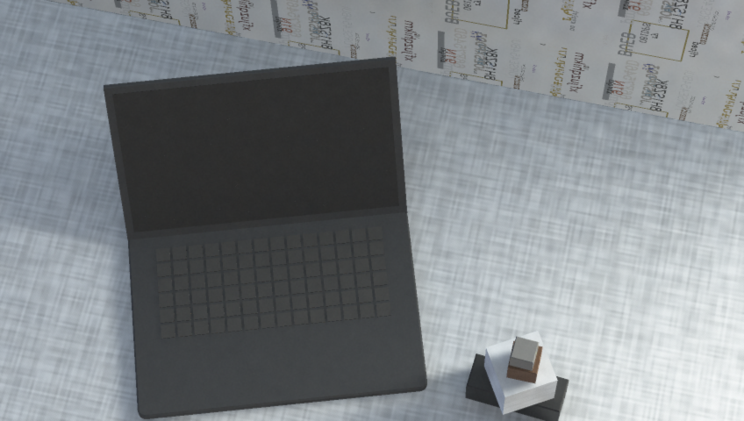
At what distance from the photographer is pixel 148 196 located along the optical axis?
91.53 inches

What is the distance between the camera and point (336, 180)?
2332 mm

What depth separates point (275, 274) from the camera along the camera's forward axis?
233.2 cm

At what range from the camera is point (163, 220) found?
234.3 cm

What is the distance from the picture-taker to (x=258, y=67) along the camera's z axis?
245.6cm

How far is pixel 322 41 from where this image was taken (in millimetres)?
2620

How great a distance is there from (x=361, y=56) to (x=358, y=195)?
342 mm

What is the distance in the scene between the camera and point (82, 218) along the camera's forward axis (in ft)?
7.805

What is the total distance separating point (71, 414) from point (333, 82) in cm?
47.7

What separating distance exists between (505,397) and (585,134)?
1.288ft

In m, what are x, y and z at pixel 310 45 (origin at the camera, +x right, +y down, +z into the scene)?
(-0.081, -0.215, 2.636)

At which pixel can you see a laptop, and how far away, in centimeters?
(267, 237), 235.2 centimeters

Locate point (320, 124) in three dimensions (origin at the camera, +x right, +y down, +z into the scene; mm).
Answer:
(-58, -98, 2292)

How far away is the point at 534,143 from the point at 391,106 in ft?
0.698

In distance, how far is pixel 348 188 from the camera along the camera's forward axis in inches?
92.07
